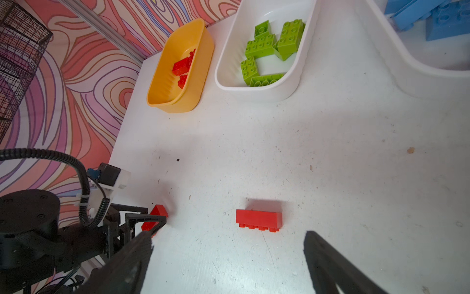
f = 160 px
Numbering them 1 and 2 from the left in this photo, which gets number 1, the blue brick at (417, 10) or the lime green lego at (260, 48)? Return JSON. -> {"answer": "the lime green lego"}
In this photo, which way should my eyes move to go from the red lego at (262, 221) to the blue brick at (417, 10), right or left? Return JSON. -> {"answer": "right"}
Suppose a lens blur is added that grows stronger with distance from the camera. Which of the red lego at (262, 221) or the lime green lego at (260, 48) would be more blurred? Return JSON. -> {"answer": "the lime green lego"}
